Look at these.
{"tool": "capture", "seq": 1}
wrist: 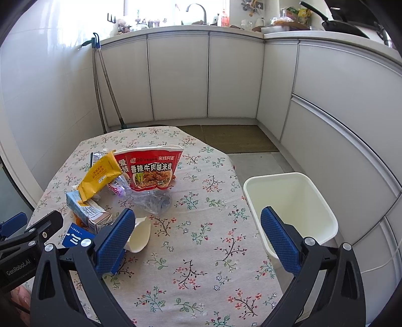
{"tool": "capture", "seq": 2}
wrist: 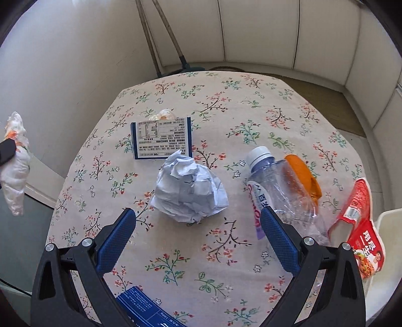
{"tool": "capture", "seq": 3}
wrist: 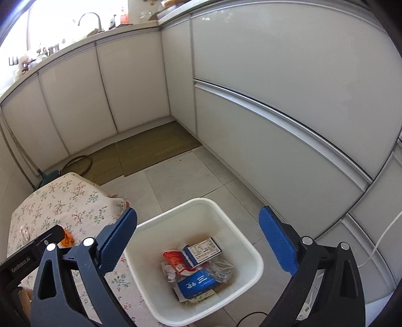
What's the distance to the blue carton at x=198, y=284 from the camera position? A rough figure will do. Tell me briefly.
Around 34 cm.

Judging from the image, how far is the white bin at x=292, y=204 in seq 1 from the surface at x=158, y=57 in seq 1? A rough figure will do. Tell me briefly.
Straight line: 107 cm.

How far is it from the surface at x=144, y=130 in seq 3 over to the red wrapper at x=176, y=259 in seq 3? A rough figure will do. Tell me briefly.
Just about 93 cm.

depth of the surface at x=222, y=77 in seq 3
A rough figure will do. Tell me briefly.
Around 46 cm.

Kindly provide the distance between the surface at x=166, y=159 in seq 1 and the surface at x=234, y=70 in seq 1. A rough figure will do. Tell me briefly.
About 95 cm.

